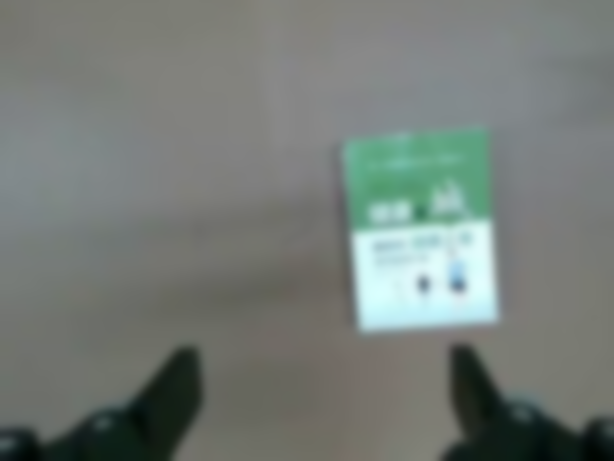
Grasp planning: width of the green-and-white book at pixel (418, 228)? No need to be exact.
about 175mm
